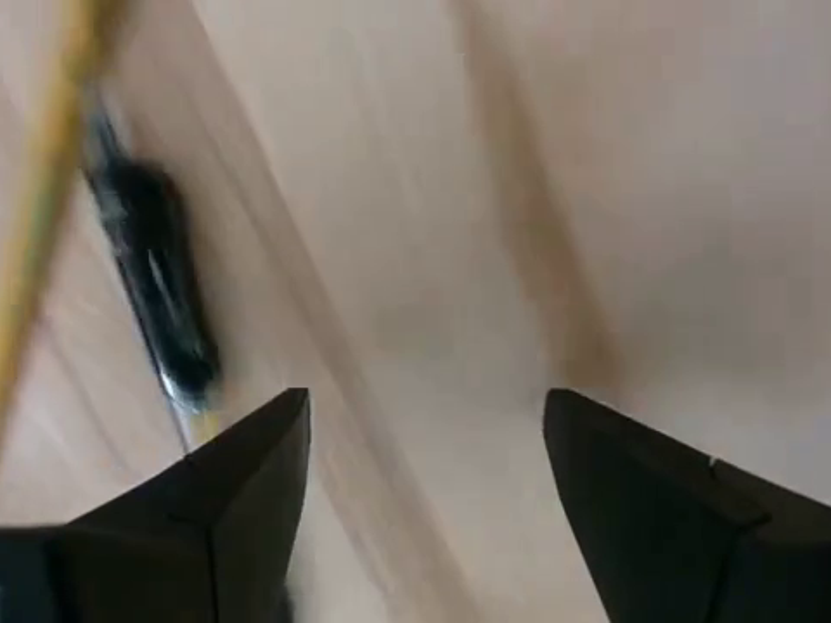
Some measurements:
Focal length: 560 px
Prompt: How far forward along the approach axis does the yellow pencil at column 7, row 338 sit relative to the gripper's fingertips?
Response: 0.029 meters.

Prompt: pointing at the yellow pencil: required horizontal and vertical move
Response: Left: 0.100 meters and up: 0.002 meters.

